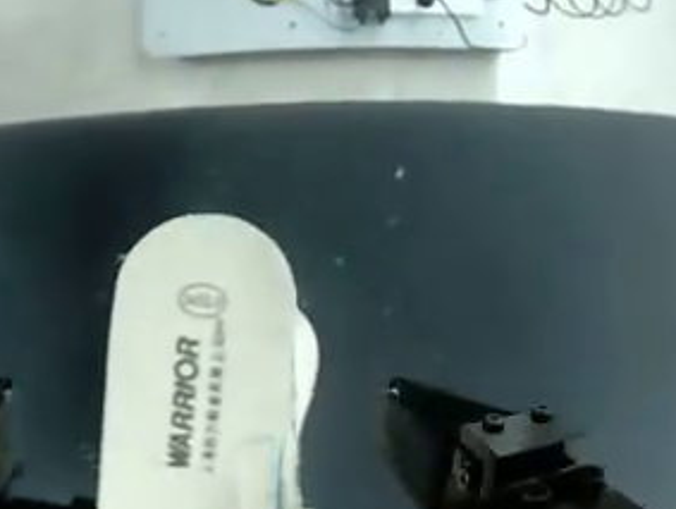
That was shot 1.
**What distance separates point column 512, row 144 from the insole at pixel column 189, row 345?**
228 mm

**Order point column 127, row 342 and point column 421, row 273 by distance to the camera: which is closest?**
point column 127, row 342

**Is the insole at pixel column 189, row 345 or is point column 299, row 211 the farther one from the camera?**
point column 299, row 211

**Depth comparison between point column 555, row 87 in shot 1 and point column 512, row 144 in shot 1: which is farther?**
point column 555, row 87 in shot 1

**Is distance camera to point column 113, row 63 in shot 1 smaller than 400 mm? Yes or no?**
no

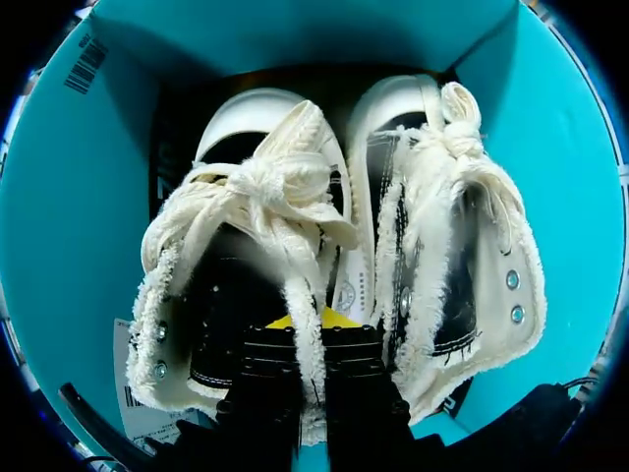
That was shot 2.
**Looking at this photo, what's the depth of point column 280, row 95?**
92 mm

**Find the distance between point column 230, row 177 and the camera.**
67 mm

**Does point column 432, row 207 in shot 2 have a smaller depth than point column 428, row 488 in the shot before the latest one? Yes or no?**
yes

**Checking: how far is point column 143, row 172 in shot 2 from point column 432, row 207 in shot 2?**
161 mm

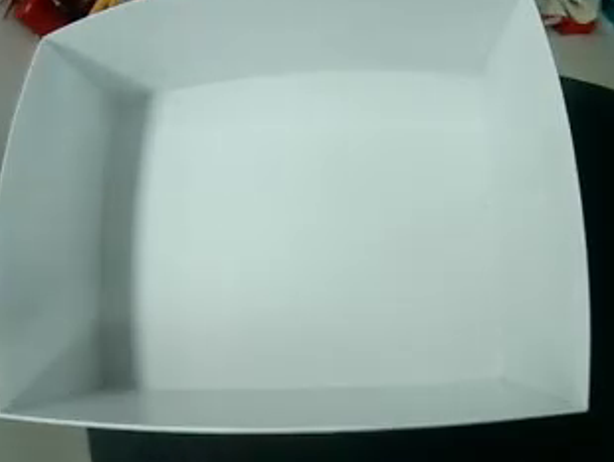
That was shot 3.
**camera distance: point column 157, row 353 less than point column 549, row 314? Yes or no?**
no

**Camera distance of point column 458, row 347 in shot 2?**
63 mm

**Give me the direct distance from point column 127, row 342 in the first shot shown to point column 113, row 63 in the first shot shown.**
1081 mm

